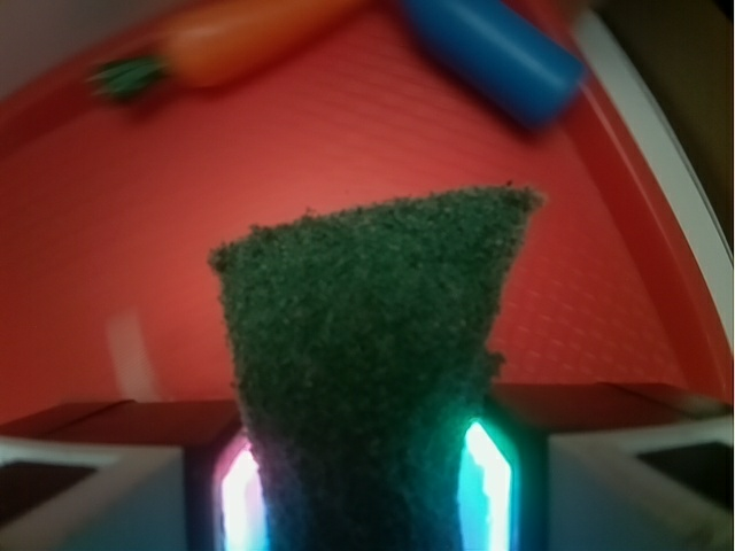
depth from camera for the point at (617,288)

approx. 17.2cm

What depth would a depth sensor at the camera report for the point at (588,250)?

approx. 17.4cm

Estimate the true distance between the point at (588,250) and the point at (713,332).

approx. 6.7cm

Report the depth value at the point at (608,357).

approx. 16.9cm

